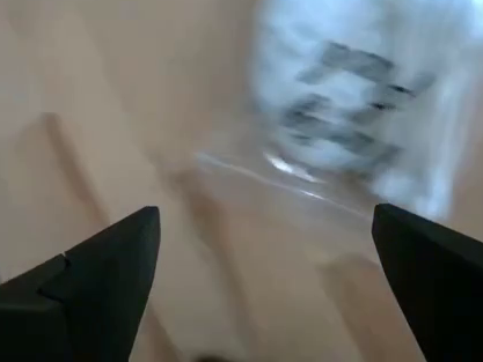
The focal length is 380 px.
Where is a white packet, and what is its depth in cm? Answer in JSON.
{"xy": [388, 32], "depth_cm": 11.9}
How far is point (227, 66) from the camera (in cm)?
16.0
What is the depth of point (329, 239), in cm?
16.1
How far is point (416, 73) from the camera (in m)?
0.124
